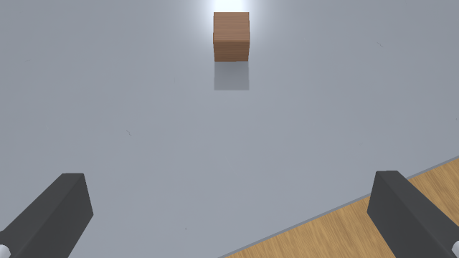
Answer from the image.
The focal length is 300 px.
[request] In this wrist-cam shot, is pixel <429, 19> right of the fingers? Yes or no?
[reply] Yes
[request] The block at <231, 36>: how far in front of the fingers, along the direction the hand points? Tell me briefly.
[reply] Something like 176 millimetres.
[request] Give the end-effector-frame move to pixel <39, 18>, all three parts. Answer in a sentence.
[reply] Go 187 millimetres to the left, 40 millimetres up and 233 millimetres forward.
